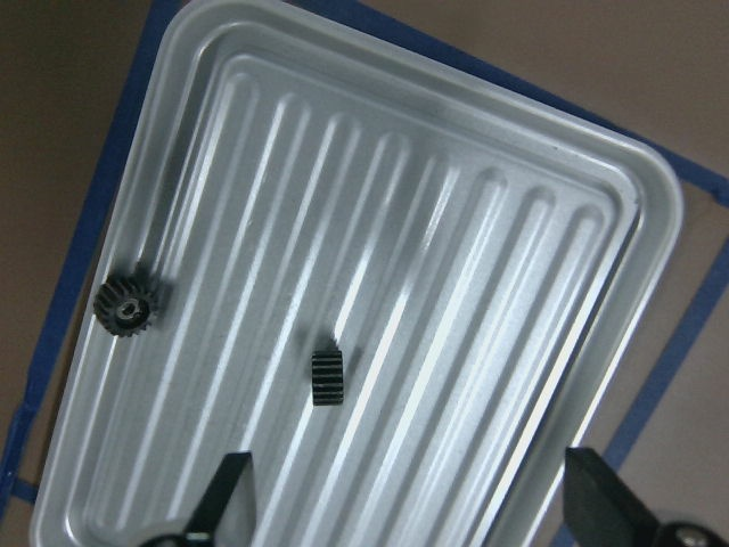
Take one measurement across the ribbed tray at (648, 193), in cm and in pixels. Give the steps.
Real span ~ 20.6 cm
Edge pixels: (100, 257), (599, 399)
Span in the image = sqrt((599 - 100)**2 + (399 - 257)**2) = 519 px
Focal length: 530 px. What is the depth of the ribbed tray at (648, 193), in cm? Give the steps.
Depth = focal length * real span / span in the image = 530 * 20.6 / 519 = 21.0 cm
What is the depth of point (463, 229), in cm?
20.7
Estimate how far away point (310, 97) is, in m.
0.198
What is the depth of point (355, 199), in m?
0.205
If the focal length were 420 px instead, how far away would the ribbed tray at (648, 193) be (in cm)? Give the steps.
Depth = focal length * real span / span in the image = 420 * 20.6 / 519 = 16.7 cm
